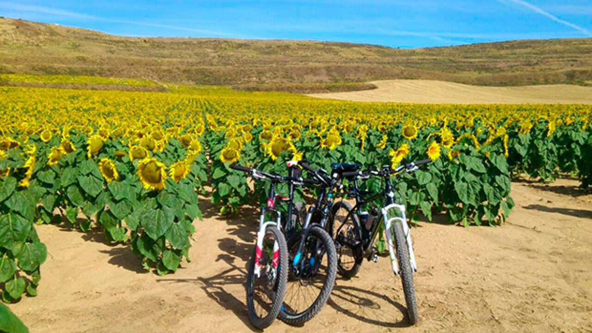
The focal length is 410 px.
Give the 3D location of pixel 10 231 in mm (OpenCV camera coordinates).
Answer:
(-2728, 618, 3930)

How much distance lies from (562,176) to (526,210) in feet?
17.2

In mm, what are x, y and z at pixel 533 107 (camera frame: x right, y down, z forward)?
(18332, -4540, 31797)

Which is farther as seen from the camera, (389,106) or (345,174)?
(389,106)

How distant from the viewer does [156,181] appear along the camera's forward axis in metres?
4.46

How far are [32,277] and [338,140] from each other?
16.7 feet

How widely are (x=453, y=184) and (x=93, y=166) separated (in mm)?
5760

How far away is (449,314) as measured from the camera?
13.3 feet

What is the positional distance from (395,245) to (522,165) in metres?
9.93

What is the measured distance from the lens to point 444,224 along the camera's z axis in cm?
728

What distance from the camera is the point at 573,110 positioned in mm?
23703

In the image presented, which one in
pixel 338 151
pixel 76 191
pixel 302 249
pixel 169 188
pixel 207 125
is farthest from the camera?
pixel 207 125

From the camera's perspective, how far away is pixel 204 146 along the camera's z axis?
430 inches

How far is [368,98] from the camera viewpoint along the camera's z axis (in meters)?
57.4

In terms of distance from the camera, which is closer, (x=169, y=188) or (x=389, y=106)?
(x=169, y=188)

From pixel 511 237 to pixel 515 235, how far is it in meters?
0.12

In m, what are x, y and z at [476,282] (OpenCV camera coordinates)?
(2.11, 1.36, 4.80)

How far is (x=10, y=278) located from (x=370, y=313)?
3594 mm

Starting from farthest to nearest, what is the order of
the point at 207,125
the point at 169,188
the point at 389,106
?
1. the point at 389,106
2. the point at 207,125
3. the point at 169,188

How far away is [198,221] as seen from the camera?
23.9ft

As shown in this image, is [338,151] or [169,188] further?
[338,151]

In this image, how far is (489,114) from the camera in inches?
834

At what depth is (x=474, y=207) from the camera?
7207 mm
